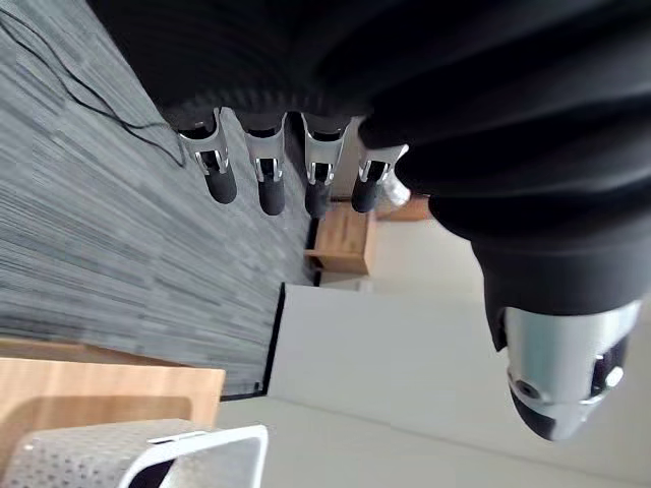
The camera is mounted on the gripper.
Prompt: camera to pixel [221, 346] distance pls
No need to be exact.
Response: 51 in

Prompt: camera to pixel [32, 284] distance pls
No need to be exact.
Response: 27 in

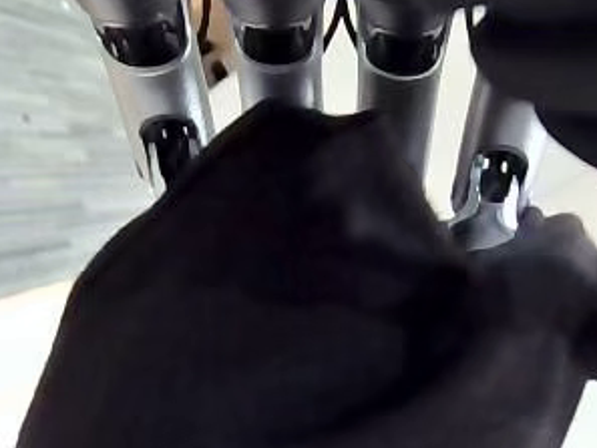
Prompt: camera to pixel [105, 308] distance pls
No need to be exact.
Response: 4 in

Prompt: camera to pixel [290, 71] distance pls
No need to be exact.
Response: 6 in

